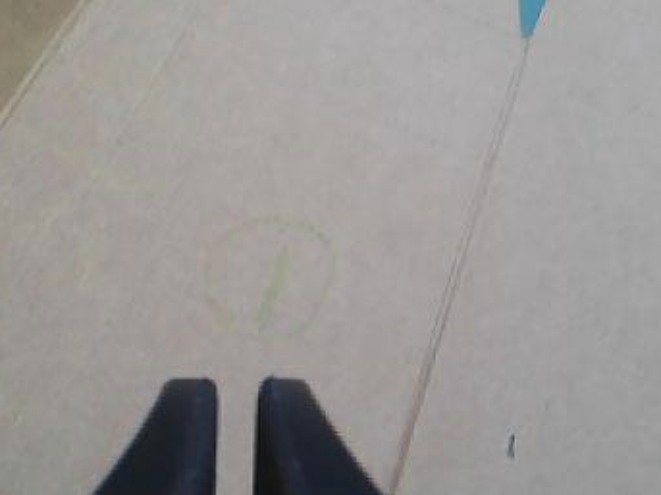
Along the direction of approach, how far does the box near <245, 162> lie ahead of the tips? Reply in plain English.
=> Estimated 270mm.
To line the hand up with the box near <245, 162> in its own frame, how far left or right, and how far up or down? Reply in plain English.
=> You'd move 6mm to the right and 53mm down.
